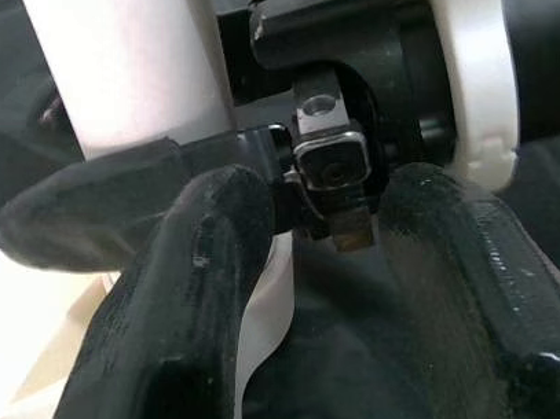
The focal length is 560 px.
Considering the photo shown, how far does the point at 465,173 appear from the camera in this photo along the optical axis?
0.117 metres

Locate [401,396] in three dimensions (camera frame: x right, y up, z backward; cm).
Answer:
(4.0, -6.1, -19.0)

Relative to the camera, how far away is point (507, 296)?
6.2 centimetres

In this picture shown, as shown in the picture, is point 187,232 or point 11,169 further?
point 11,169

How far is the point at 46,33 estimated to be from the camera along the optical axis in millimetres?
122

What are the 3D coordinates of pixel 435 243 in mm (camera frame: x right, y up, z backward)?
(20, -4, -75)

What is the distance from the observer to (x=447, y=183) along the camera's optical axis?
0.090m

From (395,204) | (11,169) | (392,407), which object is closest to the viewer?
(395,204)

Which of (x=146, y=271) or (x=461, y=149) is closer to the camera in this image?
(x=146, y=271)

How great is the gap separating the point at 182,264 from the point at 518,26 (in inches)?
3.31

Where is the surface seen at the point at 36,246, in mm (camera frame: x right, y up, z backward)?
(-56, -9, -130)

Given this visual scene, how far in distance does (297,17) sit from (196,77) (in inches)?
1.21

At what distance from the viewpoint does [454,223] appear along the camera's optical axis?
0.240 ft

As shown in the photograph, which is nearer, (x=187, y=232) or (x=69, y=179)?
(x=187, y=232)

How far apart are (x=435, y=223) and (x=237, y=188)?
3.2cm

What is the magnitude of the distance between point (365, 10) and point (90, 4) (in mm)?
58

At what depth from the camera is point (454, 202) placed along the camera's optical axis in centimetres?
7.9

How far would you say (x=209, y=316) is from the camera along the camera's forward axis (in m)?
0.064

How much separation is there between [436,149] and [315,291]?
0.386ft

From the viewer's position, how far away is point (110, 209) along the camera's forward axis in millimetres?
121

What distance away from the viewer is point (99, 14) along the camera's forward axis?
0.116 meters

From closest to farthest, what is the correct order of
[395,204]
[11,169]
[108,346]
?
[108,346] → [395,204] → [11,169]

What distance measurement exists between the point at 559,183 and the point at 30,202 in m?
0.231
